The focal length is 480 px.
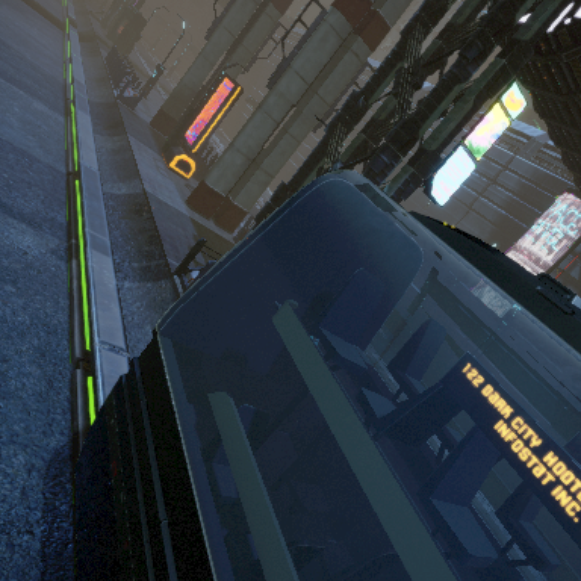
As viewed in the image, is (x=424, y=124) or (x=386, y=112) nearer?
(x=424, y=124)

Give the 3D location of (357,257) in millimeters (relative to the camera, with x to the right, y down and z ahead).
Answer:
(856, -377, 5923)

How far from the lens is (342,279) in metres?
6.02

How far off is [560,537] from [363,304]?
56.8ft

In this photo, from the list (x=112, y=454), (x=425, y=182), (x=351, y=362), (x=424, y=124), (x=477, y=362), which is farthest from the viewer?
(x=425, y=182)

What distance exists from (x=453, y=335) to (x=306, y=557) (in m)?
21.1

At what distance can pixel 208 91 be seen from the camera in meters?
26.5

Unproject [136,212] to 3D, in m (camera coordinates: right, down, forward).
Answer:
(-4.88, -2.45, 17.20)

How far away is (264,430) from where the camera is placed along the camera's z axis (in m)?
5.13

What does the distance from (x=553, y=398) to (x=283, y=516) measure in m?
16.9

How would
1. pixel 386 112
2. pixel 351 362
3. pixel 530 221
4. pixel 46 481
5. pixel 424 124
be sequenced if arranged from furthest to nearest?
1. pixel 530 221
2. pixel 386 112
3. pixel 424 124
4. pixel 46 481
5. pixel 351 362

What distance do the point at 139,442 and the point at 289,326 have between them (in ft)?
6.57

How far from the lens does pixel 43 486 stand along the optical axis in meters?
7.17

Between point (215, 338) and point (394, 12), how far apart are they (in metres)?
17.6

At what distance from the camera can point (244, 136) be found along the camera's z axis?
64.2ft

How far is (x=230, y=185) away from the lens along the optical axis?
66.8ft

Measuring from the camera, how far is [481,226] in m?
25.3

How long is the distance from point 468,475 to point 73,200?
15.3 meters

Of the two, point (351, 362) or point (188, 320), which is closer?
point (351, 362)

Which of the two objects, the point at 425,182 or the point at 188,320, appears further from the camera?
the point at 425,182

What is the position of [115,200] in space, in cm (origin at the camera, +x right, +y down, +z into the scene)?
(-577, -295, 1799)

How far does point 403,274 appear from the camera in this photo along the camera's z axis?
6302mm

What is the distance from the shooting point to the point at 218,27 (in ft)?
90.3
